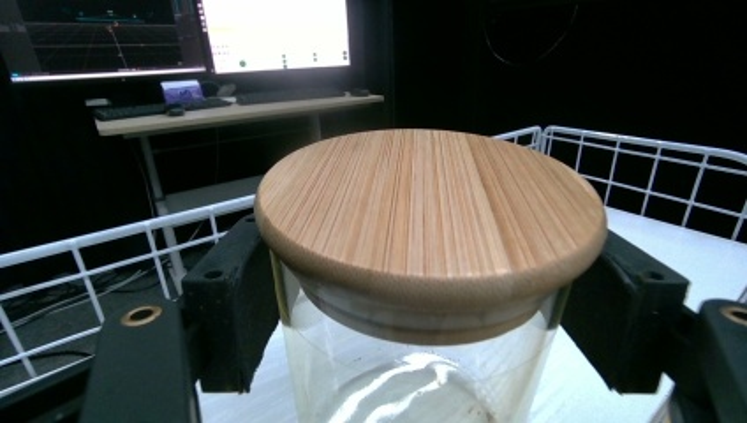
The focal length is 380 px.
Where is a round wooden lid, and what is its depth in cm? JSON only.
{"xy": [432, 226], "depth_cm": 5.6}
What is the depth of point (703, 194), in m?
0.999
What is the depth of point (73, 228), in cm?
148.8
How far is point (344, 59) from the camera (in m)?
1.791
